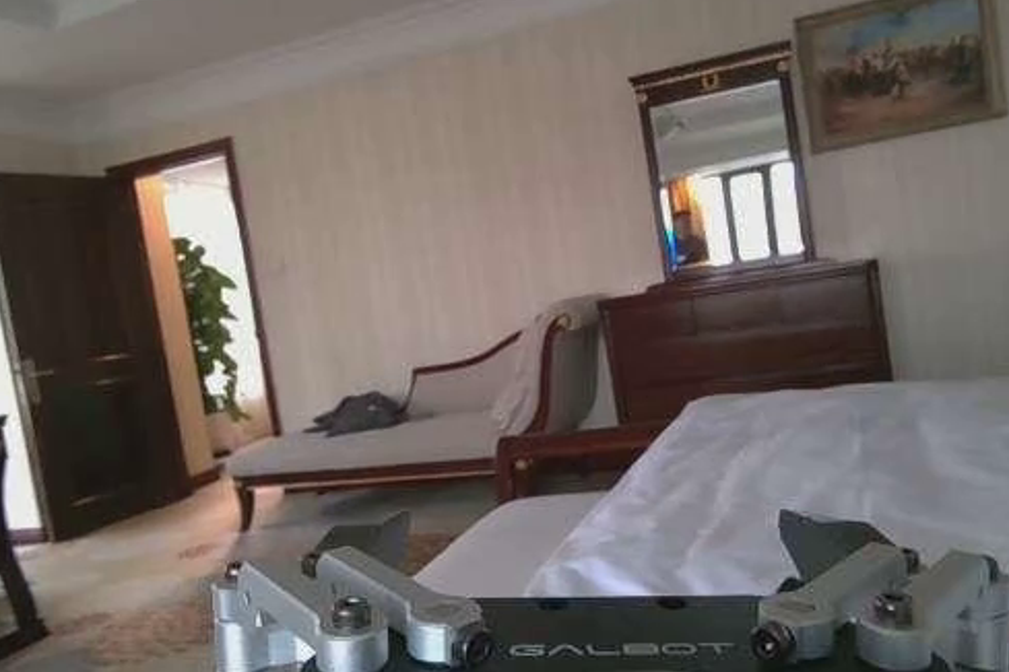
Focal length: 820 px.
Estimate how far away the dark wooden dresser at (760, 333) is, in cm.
335.7
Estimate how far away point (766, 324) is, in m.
3.355
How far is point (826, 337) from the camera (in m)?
3.289
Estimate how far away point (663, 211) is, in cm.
384.3
